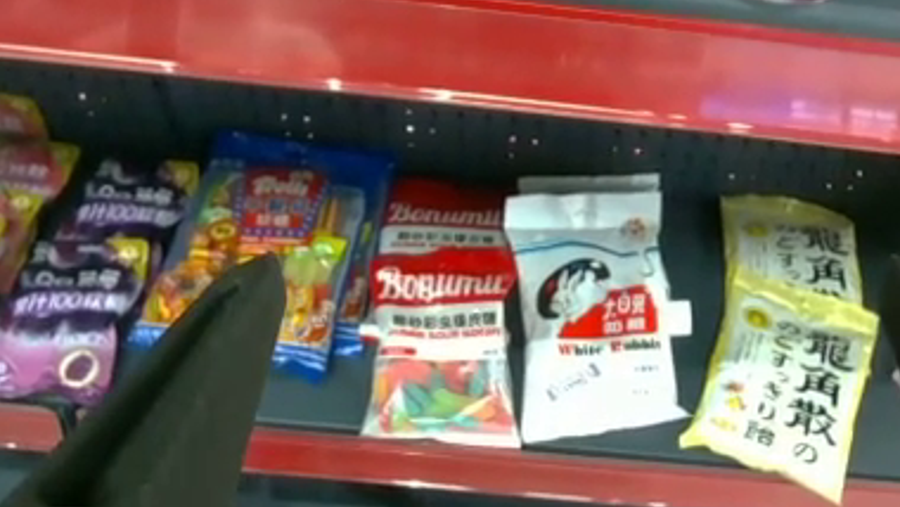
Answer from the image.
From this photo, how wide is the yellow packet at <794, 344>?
12.4 cm

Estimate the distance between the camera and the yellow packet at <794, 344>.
68.3 cm

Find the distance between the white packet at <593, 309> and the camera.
66.0 cm

